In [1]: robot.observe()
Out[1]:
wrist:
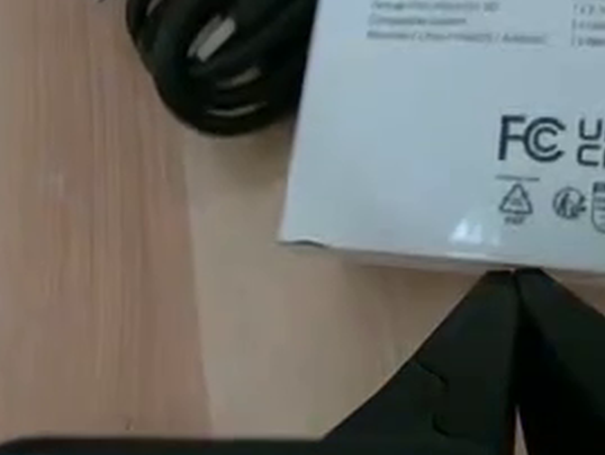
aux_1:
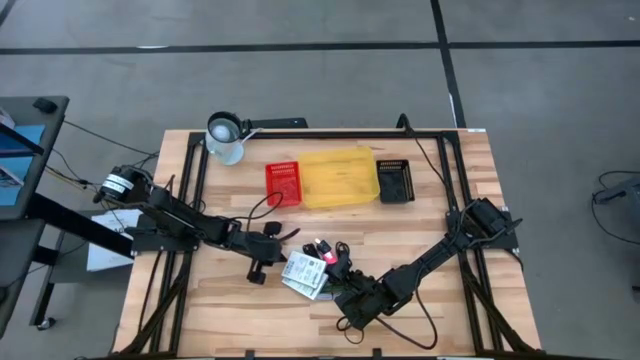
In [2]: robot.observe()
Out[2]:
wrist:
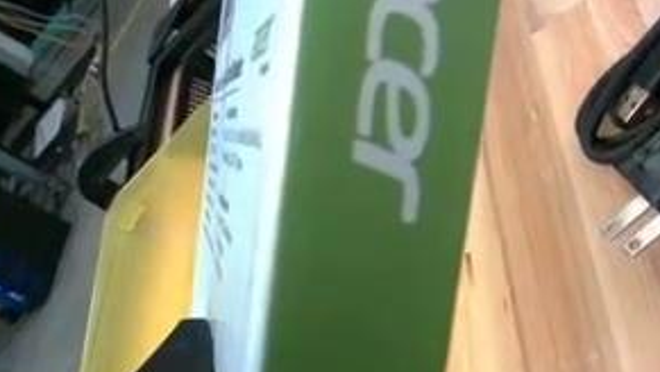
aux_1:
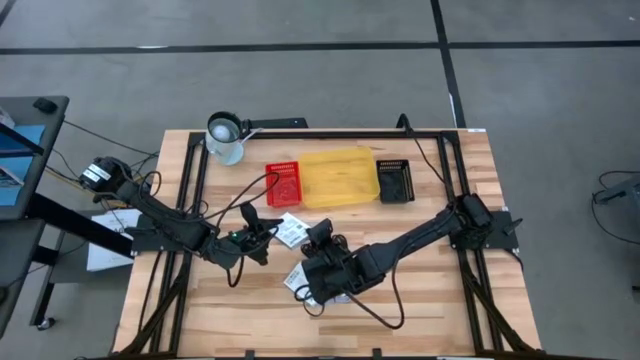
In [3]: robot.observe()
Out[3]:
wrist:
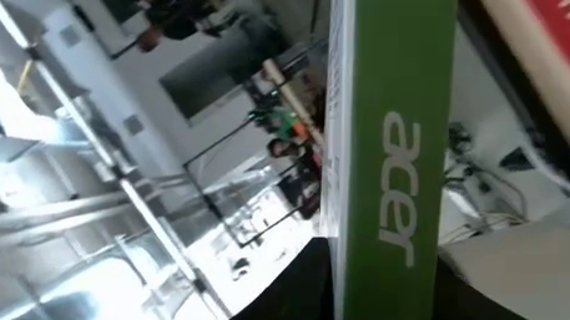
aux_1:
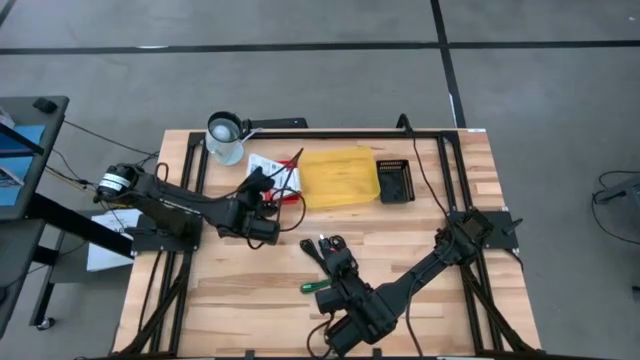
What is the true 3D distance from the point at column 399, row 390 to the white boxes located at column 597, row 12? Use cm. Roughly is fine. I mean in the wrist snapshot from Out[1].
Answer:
7
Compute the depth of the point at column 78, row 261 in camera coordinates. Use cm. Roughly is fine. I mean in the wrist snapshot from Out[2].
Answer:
323
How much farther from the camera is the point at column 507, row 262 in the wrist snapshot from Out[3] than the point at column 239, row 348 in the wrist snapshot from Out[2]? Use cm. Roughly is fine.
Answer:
18
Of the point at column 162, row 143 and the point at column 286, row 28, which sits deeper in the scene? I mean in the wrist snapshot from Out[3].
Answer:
point at column 286, row 28
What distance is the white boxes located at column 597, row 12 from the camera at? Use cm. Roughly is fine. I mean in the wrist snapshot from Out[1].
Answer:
10
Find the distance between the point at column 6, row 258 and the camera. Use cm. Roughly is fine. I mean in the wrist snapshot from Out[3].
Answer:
271
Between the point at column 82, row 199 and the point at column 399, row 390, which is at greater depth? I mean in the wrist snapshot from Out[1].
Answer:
point at column 82, row 199
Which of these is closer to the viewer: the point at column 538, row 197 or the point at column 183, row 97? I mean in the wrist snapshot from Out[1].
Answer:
point at column 538, row 197
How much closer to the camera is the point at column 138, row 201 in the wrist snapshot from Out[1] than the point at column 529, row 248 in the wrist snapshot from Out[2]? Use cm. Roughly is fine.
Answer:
15
